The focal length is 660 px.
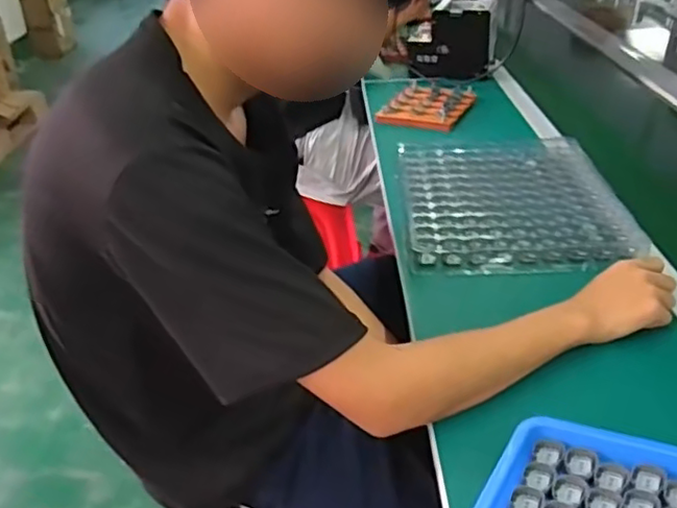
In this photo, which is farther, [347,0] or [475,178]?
[475,178]

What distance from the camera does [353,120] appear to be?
5.310 feet

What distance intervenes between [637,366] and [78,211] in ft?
1.783

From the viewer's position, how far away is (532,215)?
0.899 m

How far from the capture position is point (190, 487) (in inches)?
27.92

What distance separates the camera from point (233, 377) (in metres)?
0.555

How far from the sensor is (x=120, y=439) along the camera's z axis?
2.243 ft

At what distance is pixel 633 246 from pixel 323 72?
44.8cm

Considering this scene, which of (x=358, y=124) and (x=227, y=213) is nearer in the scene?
(x=227, y=213)

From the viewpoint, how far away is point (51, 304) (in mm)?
647

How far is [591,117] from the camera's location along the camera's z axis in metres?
2.380

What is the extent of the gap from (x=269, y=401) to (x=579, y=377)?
32.6 cm

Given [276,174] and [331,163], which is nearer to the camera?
[276,174]

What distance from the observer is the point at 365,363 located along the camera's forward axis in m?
0.552

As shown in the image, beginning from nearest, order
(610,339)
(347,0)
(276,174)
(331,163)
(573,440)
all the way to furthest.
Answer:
1. (573,440)
2. (347,0)
3. (610,339)
4. (276,174)
5. (331,163)

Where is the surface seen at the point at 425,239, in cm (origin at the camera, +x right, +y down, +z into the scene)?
(11.4, -1.9, 85.6)

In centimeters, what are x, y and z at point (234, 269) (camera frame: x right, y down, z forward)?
(-8.4, 1.3, 54.4)

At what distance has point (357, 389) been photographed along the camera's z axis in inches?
21.72

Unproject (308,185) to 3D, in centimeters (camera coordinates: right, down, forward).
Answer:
(-6.6, -15.5, 151.5)

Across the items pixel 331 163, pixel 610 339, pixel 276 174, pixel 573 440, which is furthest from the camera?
pixel 331 163

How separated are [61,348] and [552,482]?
480 mm

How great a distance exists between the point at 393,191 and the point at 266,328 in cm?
51.4

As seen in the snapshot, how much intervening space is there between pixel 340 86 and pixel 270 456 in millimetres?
399
